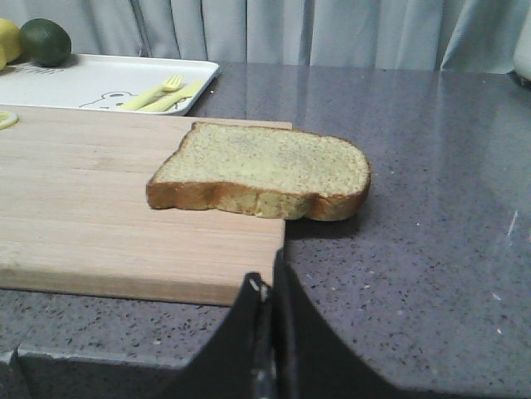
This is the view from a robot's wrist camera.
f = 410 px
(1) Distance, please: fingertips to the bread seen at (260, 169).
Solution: about 16.8 cm
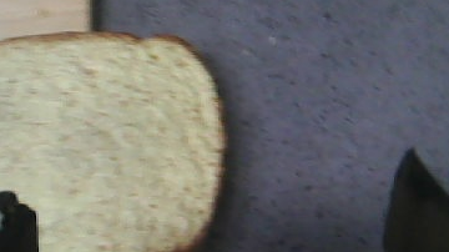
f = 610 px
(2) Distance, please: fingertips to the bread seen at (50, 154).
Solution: about 15.0 cm
